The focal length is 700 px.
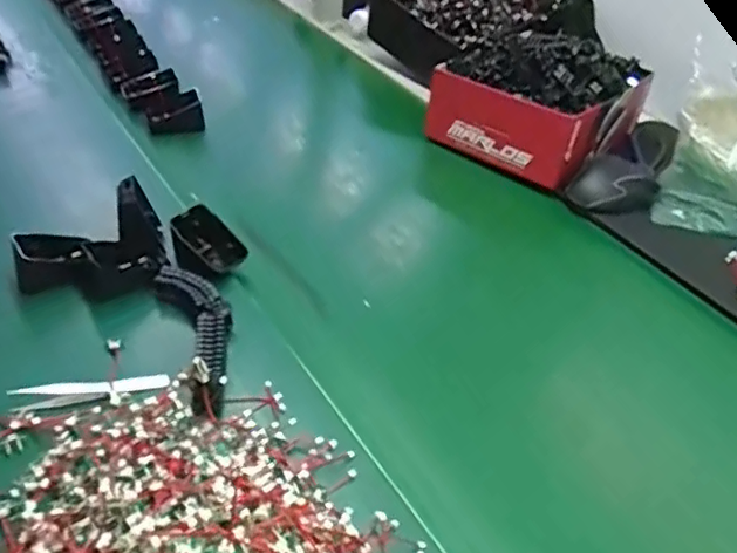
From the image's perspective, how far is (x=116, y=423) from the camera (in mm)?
490

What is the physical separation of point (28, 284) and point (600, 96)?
0.65m

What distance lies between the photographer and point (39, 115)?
818mm

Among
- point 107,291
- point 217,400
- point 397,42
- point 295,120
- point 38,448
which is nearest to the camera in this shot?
point 38,448

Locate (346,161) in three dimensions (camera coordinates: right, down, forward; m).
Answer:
(-0.040, -0.208, 1.268)

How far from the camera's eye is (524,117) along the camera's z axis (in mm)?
826

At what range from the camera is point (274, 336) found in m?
0.65

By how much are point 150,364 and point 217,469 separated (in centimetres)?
18.8

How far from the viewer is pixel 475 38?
103.0 centimetres

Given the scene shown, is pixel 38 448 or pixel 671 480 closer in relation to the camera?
pixel 38 448

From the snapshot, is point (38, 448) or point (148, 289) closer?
point (38, 448)

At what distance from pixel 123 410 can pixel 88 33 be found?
2.552ft

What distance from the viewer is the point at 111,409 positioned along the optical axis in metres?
0.50

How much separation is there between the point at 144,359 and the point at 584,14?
2.877ft

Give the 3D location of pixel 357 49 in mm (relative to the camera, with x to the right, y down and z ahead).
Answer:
(-18, -383, 1191)

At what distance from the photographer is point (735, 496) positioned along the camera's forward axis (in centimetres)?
91.1

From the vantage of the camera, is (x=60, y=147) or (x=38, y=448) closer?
(x=38, y=448)

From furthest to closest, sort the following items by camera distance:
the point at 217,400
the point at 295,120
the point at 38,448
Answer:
1. the point at 295,120
2. the point at 217,400
3. the point at 38,448

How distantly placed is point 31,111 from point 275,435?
0.56 meters

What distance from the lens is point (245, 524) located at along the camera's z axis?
0.37m

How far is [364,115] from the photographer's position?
3.992ft

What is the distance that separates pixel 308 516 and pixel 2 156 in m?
0.58

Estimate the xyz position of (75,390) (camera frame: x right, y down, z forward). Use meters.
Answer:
(-0.213, 0.083, 0.512)
